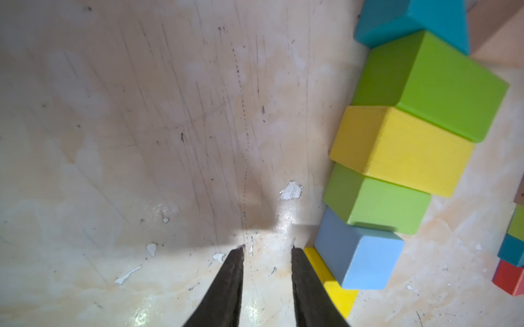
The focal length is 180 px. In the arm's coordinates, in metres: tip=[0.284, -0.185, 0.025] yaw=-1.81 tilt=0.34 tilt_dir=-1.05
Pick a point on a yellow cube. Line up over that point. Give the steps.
Yellow cube: at (337, 288)
Where the gripper would land: (258, 241)
Error right in the picture ≈ 0.038 m
Error up in the picture ≈ -0.016 m
Picture right, in the arm's axes = (cos(yaw), sin(yaw)) = (cos(-1.81), sin(-1.81)) = (-0.237, -0.972)
Picture up, in the arm's axes = (-sin(yaw), cos(yaw)) = (0.972, -0.237)
Move = error right × picture right + error up × picture up = 0.038 × (-0.237, -0.972) + (-0.016) × (0.972, -0.237) = (-0.025, -0.033) m
Target = tip + move = (0.284, -0.185) + (-0.025, -0.033) = (0.259, -0.218) m
Length of the move = √((-0.025)² + (-0.033)²) = 0.041 m
Lined up before moving (within 0.02 m)? 0.041 ≥ 0.02, so no
